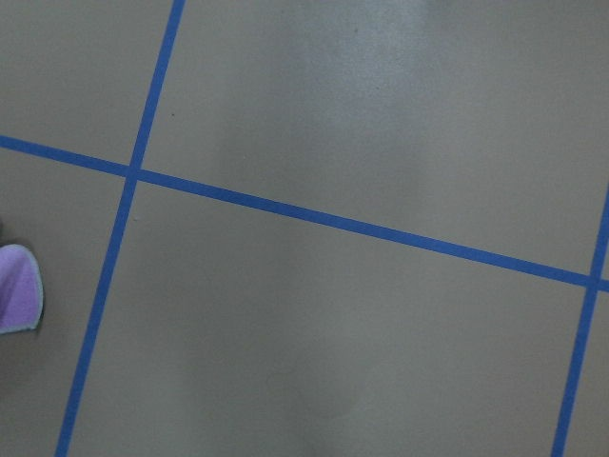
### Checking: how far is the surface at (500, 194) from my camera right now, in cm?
~37.1 centimeters.

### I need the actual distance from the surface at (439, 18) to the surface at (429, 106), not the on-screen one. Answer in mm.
~77 millimeters.

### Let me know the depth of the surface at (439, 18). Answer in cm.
~37.8 centimeters.

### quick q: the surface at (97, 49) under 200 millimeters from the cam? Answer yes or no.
No.

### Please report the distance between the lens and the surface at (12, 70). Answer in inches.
~15.0 inches.

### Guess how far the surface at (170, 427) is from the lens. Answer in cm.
~36.7 centimeters.

